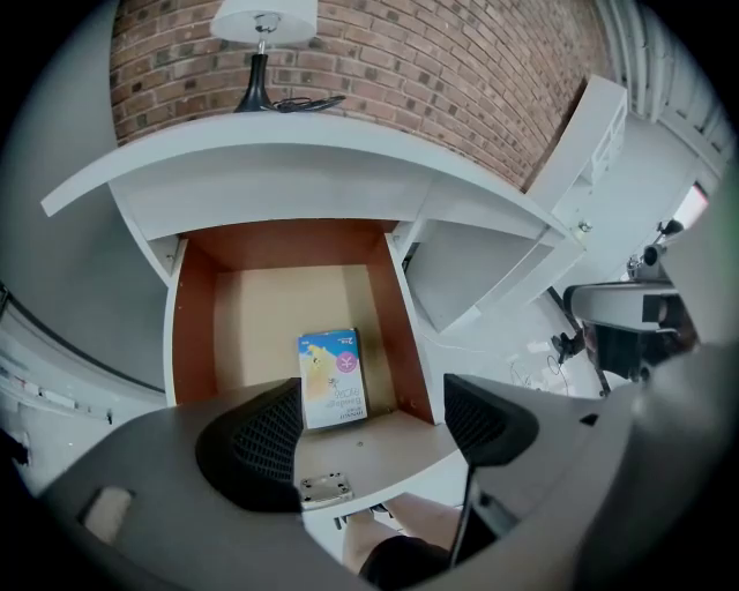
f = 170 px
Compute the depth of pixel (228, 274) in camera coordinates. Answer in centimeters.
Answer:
Approximately 25.1cm.
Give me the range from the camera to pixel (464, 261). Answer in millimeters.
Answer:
Its depth is about 708mm.
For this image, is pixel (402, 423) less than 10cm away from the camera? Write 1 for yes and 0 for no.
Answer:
0
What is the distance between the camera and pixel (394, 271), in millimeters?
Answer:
245mm or so.
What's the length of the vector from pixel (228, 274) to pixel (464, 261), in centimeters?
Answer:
Around 80.5cm, point to point.
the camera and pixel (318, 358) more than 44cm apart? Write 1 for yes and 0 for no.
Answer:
0
